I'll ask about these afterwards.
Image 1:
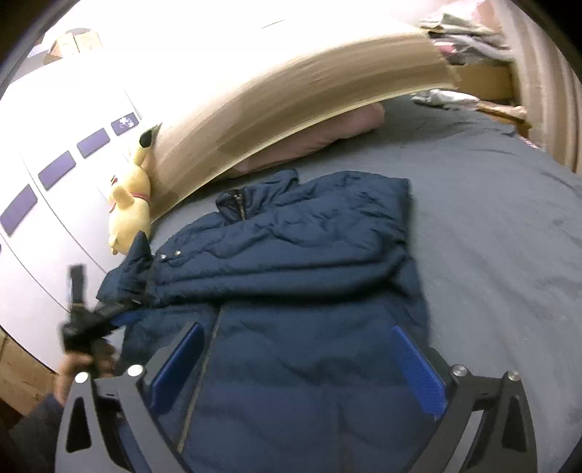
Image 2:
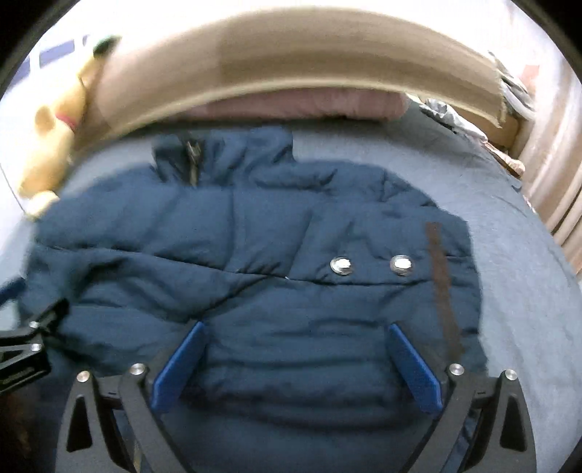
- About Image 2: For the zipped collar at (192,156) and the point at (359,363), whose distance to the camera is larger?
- The zipped collar at (192,156)
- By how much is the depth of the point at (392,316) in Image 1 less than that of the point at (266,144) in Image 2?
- 1.9 in
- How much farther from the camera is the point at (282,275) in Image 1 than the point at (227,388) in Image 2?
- 6.2 in
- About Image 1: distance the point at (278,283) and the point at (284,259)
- 1.4 in
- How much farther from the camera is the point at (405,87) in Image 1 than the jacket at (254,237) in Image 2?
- 8.7 in
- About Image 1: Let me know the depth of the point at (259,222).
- 13.2 in
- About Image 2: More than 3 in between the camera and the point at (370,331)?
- Yes
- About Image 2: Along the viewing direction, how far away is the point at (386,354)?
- 4.3 in
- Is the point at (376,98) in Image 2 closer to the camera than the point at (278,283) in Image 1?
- No
